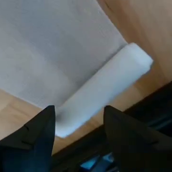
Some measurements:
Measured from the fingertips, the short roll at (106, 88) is 2.3 centimeters away.
